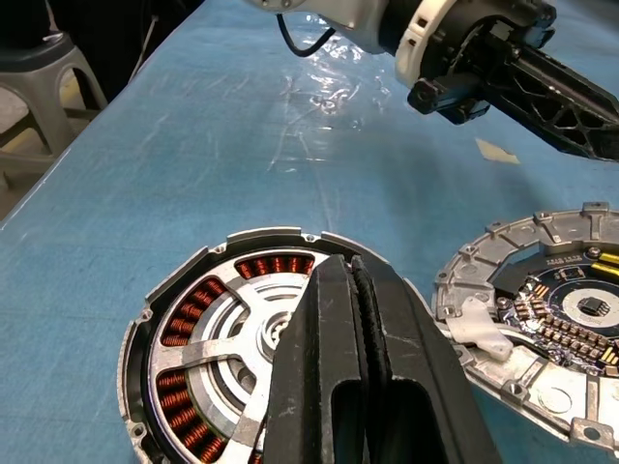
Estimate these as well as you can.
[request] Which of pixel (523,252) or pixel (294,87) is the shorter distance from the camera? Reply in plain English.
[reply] Checking pixel (523,252) against pixel (294,87), the one with less depth is pixel (523,252).
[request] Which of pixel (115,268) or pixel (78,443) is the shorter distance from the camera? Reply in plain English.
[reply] Checking pixel (115,268) against pixel (78,443), the one with less depth is pixel (78,443).
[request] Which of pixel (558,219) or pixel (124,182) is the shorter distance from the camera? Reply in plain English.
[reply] Checking pixel (558,219) against pixel (124,182), the one with less depth is pixel (558,219).
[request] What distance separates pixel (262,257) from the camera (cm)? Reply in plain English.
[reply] The depth of pixel (262,257) is 13.6 centimetres.
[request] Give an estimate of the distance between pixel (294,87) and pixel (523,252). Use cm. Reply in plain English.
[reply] Pixel (294,87) and pixel (523,252) are 24.2 centimetres apart.
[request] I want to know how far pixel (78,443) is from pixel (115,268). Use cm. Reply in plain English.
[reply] From pixel (78,443) to pixel (115,268) it is 7.5 centimetres.
